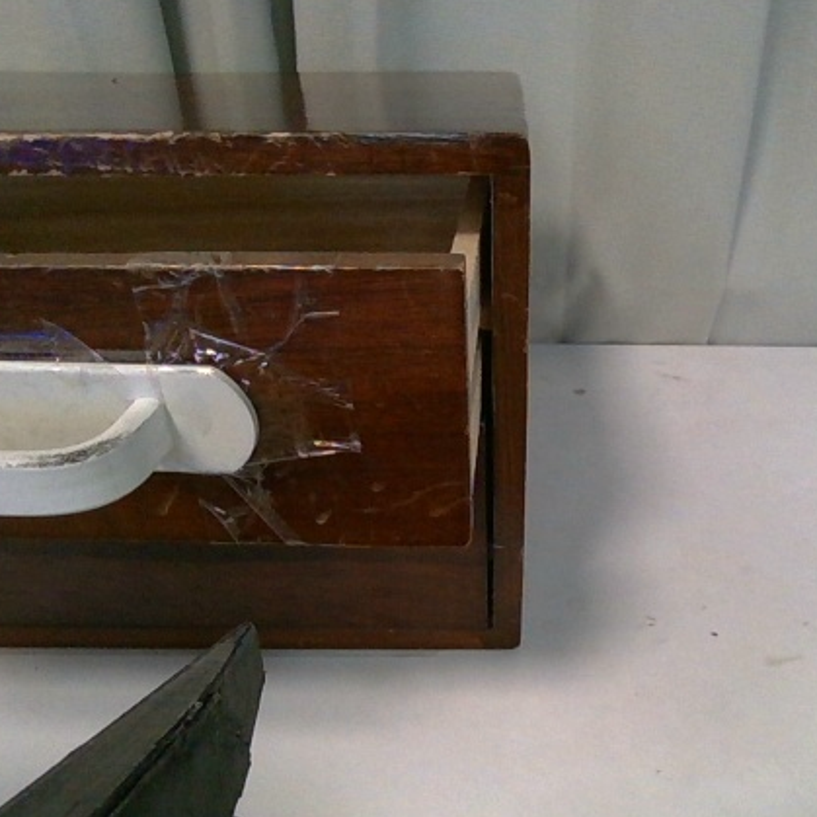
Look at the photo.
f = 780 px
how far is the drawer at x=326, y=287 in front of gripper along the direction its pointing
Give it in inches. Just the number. 3.8
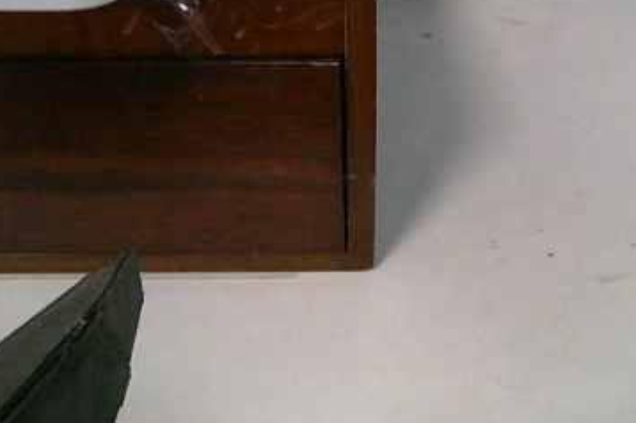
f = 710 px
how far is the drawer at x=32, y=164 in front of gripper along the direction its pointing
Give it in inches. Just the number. 7.0
